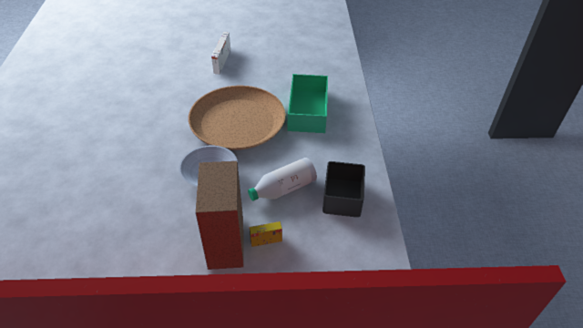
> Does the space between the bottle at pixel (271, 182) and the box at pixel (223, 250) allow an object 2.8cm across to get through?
Yes
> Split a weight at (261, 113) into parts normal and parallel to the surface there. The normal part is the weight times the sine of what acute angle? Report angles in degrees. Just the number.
90
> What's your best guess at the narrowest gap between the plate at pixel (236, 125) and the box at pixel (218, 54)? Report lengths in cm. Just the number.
11.7
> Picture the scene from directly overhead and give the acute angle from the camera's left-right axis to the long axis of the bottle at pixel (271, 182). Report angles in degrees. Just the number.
31
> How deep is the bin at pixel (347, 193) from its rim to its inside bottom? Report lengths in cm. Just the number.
6.0
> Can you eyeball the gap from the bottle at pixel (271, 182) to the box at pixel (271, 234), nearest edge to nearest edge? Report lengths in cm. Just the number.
8.8
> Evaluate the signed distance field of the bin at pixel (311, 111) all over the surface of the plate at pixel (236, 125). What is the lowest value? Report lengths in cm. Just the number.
0.8
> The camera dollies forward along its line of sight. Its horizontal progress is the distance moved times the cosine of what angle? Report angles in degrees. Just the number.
46
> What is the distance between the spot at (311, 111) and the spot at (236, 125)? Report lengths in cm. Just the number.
22.7
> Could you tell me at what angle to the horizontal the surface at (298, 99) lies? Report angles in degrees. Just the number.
0
